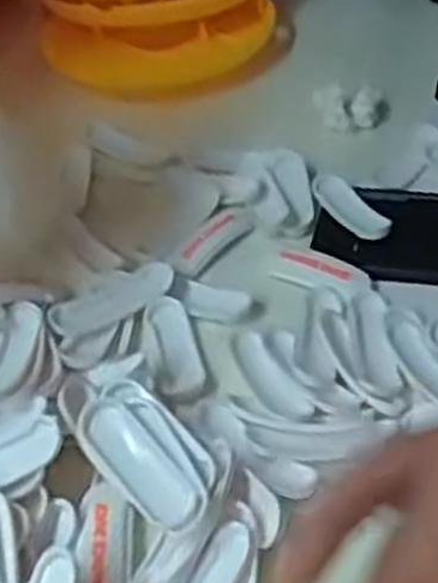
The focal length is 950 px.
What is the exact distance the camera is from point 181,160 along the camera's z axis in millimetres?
638

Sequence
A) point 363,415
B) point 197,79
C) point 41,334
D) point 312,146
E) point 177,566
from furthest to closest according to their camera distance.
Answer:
point 197,79
point 312,146
point 41,334
point 363,415
point 177,566

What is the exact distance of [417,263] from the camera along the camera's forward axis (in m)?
0.53

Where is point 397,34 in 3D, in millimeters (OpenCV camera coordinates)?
(152, -220, 782)

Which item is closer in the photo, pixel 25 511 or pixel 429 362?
pixel 25 511

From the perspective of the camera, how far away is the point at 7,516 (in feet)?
1.39

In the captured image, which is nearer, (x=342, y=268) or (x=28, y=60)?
(x=342, y=268)

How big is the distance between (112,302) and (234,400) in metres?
0.10

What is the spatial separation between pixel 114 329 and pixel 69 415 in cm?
8.5

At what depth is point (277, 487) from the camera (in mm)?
442

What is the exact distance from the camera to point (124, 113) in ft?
2.26

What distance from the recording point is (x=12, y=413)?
473 millimetres

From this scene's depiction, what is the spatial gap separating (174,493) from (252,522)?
37 millimetres

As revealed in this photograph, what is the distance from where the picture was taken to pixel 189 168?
630 millimetres

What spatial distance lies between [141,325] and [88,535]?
0.422 ft

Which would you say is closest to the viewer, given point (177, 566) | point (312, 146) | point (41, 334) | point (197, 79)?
point (177, 566)

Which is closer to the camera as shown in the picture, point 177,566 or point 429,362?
point 177,566

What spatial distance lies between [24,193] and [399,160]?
253 millimetres

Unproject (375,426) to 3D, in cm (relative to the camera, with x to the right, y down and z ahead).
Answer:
(7.5, 6.4, 46.2)

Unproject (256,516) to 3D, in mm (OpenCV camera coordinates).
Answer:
(17, 97, 430)

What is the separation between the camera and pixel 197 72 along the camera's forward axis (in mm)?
720

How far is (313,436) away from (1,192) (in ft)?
0.62

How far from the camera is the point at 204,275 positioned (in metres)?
0.55
